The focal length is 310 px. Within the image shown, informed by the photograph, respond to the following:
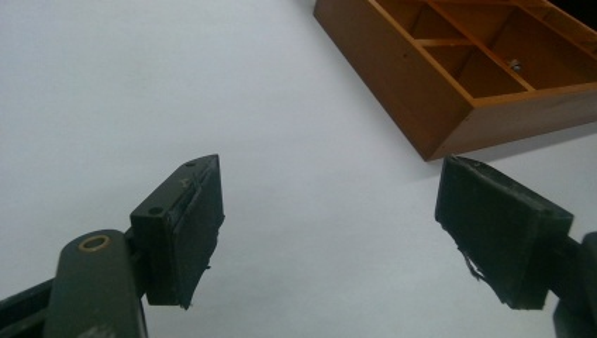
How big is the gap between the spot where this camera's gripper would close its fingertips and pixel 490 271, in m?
0.056

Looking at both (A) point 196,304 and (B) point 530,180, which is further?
(B) point 530,180

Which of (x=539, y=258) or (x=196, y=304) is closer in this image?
(x=539, y=258)

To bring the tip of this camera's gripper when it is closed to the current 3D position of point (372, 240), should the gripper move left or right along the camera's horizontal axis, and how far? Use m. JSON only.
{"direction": "right", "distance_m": 0.030}

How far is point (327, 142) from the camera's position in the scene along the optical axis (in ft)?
0.659

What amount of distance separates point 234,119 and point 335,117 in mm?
72

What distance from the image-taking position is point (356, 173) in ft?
0.621

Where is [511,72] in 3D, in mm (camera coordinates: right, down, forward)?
(148, -66, 209)

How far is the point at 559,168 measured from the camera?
23.8cm

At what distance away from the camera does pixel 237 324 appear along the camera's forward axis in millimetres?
125

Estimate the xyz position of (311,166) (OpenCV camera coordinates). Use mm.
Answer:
(9, -1, 185)

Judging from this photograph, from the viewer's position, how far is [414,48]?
20.0 cm

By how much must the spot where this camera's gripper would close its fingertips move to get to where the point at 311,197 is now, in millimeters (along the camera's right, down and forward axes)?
(-2, 10, 59)

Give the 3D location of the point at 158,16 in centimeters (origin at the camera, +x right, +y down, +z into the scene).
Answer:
(-11.4, -12.5, 24.9)

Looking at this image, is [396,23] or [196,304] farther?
[396,23]

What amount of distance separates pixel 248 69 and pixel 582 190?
26.6cm

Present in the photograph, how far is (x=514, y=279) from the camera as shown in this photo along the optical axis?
0.069m

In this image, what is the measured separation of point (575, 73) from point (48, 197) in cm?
40.6

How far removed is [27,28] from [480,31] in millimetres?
391

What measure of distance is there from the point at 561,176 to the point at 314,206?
20.4cm

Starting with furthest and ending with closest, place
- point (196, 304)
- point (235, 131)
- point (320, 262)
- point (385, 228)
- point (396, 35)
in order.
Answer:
point (396, 35)
point (235, 131)
point (385, 228)
point (320, 262)
point (196, 304)

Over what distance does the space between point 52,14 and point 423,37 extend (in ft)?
0.956

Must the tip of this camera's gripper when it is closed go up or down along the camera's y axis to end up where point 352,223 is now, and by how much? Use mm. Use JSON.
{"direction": "down", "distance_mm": 23}

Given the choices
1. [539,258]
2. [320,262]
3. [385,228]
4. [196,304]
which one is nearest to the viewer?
[539,258]

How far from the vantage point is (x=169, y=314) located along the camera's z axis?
12.2 centimetres

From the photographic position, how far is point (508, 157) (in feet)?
0.766

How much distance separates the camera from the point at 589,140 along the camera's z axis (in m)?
0.275
